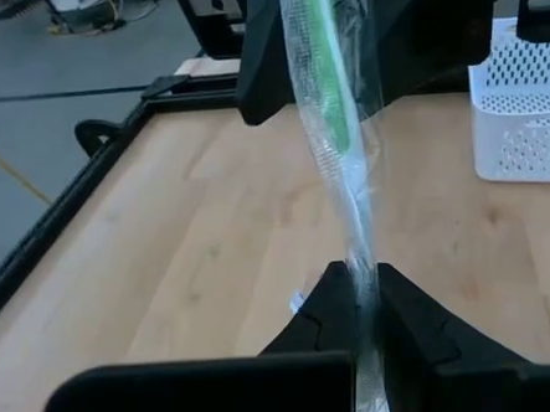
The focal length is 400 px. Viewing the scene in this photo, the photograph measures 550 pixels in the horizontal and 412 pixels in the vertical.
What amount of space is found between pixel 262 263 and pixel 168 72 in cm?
287.9

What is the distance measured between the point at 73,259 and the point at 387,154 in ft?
1.160

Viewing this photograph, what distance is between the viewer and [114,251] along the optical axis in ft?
1.445

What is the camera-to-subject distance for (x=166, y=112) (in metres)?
0.633

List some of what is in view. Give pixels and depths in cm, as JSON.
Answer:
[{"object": "wrapped green toothbrush", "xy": [325, 93], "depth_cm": 9.3}]

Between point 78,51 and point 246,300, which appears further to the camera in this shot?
point 78,51

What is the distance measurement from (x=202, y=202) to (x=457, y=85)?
0.345 m

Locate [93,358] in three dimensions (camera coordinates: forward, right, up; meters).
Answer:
(0.352, -0.149, -0.126)

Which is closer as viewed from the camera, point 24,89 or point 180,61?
point 180,61

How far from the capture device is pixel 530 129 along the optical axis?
0.299 metres

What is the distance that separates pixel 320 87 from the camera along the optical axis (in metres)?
0.093

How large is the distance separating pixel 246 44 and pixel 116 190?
42.8cm

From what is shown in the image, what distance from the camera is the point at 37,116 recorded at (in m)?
2.943

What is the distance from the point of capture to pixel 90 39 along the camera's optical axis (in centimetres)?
392.5

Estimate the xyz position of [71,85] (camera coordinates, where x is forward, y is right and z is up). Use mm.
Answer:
(3203, -1506, 905)

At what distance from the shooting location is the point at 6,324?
40.6cm

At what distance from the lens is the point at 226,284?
0.370 metres

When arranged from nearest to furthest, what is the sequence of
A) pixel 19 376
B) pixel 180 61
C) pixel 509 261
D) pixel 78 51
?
pixel 509 261 → pixel 19 376 → pixel 180 61 → pixel 78 51
